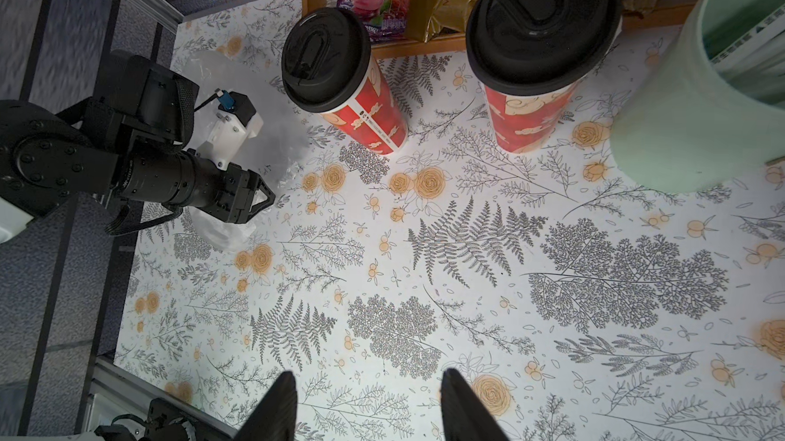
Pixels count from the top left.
Question: If the picture were gradually cropped from its right side, which of the green straw cup or the glossy round black lid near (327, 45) would survive longer?
Answer: The glossy round black lid.

Question: A person stands opposite the camera, facing it. Is 'reach left from the glossy round black lid' the right advice for getting the green straw cup?
Answer: Yes.

Question: Tearing strips off a print of this image starting at its top, which of the green straw cup or the glossy round black lid is torn away first?
Answer: The glossy round black lid.

